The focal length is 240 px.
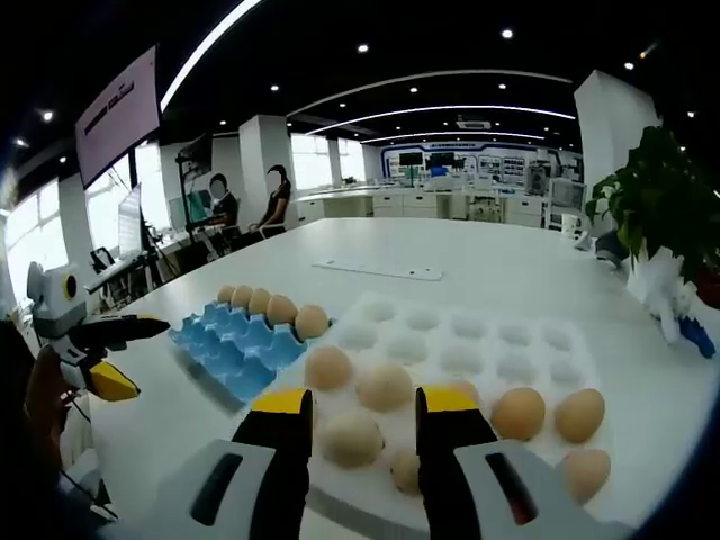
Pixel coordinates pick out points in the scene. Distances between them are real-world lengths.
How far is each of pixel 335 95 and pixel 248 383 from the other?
4.733 metres

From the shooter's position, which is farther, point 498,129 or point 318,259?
point 498,129

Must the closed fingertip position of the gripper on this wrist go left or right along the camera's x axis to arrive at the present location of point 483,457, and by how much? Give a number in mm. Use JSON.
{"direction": "right", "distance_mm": 28}

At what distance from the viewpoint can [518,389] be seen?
128 millimetres

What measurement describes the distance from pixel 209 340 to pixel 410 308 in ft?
0.855

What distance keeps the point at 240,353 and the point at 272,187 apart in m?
4.448

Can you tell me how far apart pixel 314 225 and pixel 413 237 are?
1.812 feet

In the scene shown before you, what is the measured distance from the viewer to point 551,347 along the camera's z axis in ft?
0.583

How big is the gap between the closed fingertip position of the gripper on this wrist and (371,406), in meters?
0.050

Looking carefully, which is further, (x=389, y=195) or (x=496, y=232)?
(x=389, y=195)

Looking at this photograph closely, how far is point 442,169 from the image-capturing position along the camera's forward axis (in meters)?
3.132

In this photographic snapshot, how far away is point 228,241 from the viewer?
2.199 meters

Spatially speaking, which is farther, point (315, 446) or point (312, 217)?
point (312, 217)

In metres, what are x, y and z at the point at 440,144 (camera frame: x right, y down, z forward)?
(2.278, -4.016, 5.993)

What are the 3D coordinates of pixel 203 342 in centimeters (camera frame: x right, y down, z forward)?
(-21.0, 8.3, 25.0)

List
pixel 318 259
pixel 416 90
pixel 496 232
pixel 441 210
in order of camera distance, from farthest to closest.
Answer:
pixel 416 90 > pixel 441 210 > pixel 496 232 > pixel 318 259

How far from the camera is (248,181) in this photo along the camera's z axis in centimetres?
397.2

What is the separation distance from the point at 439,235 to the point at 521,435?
0.674 m

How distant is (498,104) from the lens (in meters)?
3.260

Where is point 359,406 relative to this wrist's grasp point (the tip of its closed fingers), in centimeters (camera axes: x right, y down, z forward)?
(-1.5, 4.0, 3.3)

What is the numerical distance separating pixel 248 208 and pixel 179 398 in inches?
189.50

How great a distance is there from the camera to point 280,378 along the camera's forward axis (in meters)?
0.190

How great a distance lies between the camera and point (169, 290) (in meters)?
0.516

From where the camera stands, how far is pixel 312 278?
489 millimetres

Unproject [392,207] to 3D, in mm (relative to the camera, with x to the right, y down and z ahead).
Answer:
(336, -857, 2736)

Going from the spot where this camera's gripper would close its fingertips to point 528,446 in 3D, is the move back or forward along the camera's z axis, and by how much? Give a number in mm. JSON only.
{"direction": "back", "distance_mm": 31}

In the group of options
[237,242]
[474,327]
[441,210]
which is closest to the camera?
[474,327]
